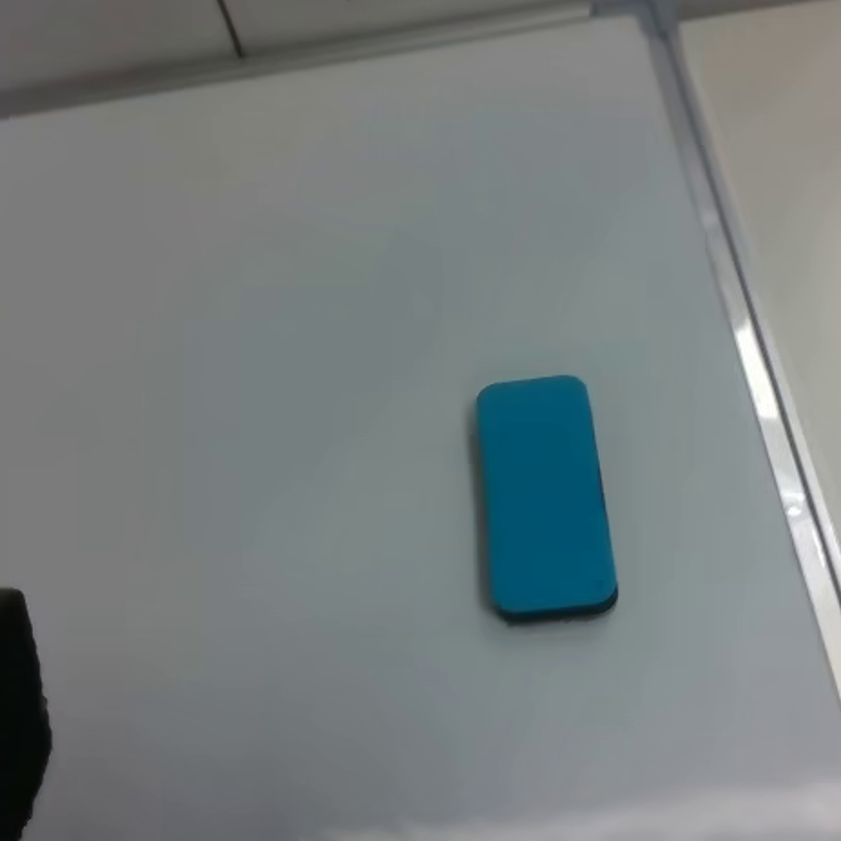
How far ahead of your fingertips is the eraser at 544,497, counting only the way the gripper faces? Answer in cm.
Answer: Around 32.0cm forward.
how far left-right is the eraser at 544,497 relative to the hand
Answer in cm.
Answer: It comes to 3.6cm right.
